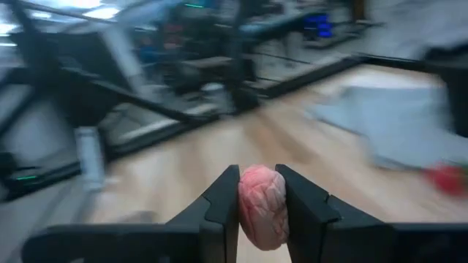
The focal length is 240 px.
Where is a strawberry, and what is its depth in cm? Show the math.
Pixel: (446, 174)
Opposite edges: (444, 192), (447, 165)
Size in pixels = sqrt((447 - 444)^2 + (192 - 165)^2) = 27 px
Real size: about 2.8 cm
Distance = focal length * real size / size in pixels = 240 * 2.8 / 27 = 24.9 cm
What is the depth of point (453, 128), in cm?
30.6
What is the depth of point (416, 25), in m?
3.621
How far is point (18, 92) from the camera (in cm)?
52.5
